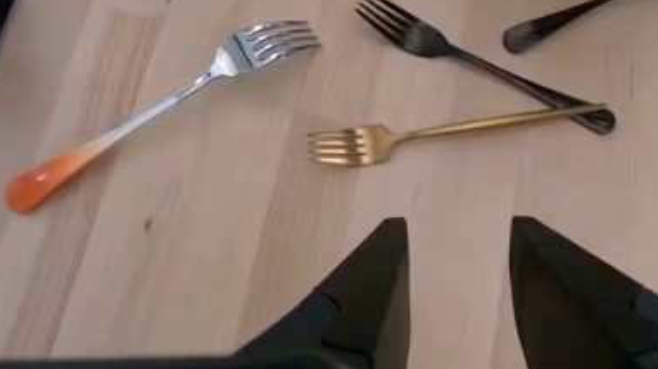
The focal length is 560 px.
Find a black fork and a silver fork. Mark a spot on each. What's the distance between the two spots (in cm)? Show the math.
Black fork: pixel (410, 33), depth ≈ 35.8 cm
Silver fork: pixel (268, 42), depth ≈ 33.1 cm
Gap across the image ≈ 8.5 cm
Depth gap = 35.8 − 33.1 = 2.7 cm
Total distance = √(gap across the image² + depth gap²) = √(8.5² + 2.7²) = 8.9 cm
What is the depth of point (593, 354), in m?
0.068
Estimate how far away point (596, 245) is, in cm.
33.4
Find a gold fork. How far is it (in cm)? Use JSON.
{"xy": [360, 145], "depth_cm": 33.7}
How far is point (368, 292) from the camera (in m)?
0.074
